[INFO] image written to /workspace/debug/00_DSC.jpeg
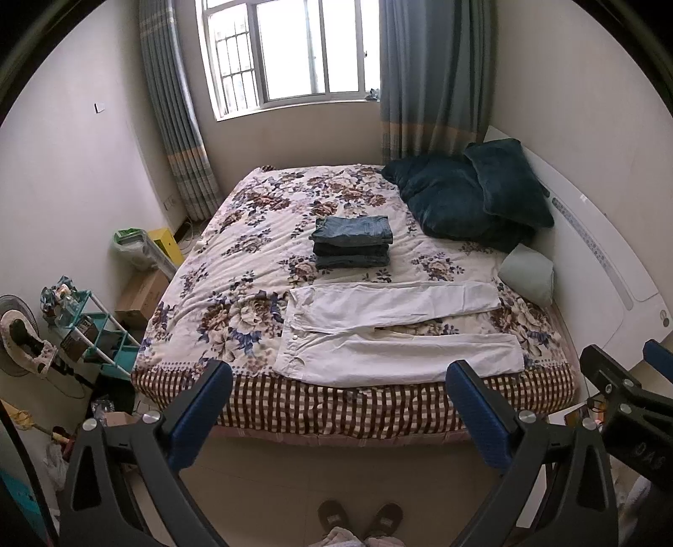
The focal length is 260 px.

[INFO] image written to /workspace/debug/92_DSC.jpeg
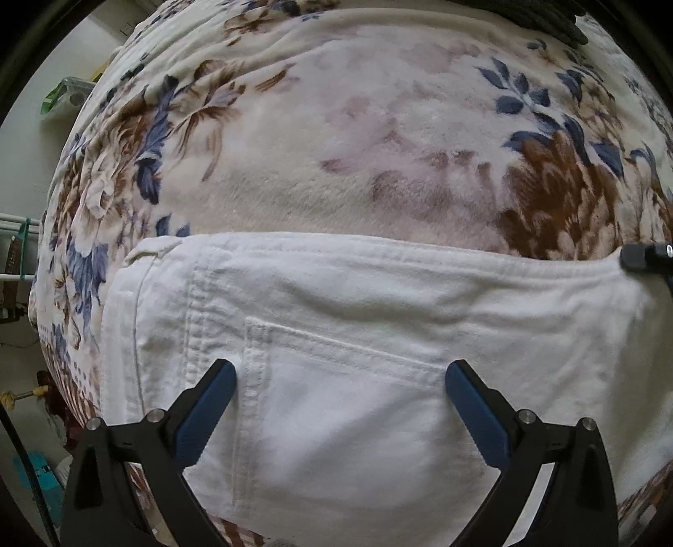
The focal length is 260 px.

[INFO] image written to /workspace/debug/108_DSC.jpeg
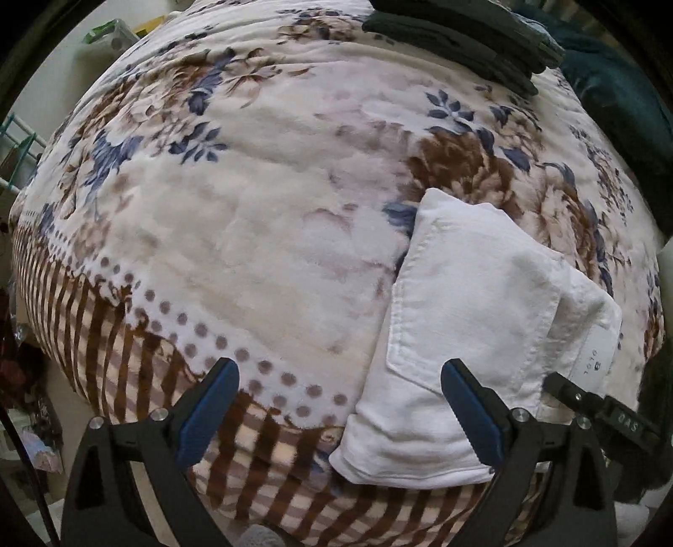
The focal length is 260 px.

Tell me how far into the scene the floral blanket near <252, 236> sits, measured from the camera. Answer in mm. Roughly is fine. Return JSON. {"estimate_mm": 187}
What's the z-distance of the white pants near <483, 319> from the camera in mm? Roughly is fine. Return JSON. {"estimate_mm": 154}
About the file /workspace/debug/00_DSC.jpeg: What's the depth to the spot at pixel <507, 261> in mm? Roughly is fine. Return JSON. {"estimate_mm": 931}
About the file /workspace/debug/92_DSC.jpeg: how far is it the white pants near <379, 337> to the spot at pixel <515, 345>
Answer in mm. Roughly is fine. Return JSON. {"estimate_mm": 66}
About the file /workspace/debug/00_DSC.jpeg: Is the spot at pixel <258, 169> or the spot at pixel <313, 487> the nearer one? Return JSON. {"estimate": "spot at pixel <313, 487>"}
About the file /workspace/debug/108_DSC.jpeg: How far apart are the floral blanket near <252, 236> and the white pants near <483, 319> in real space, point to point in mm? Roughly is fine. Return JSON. {"estimate_mm": 177}
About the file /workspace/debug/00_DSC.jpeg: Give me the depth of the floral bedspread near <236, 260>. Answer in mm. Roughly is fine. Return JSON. {"estimate_mm": 1105}
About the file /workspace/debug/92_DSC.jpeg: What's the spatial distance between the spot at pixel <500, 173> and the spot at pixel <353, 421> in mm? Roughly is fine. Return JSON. {"estimate_mm": 139}
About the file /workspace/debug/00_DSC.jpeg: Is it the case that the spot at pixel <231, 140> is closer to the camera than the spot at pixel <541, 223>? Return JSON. {"estimate": false}
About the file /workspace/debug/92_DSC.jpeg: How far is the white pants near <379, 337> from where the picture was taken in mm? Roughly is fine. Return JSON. {"estimate_mm": 106}
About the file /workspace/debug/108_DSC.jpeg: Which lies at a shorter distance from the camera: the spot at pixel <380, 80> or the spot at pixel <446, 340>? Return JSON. {"estimate": "spot at pixel <446, 340>"}
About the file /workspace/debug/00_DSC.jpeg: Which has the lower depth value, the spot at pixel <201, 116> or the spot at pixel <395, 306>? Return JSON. {"estimate": "spot at pixel <395, 306>"}
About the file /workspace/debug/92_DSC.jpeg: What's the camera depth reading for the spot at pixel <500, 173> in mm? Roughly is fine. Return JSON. {"estimate_mm": 104}
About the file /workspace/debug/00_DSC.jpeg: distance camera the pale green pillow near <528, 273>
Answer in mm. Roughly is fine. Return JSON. {"estimate_mm": 867}
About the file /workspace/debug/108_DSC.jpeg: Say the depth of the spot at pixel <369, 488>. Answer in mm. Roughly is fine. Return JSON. {"estimate_mm": 162}
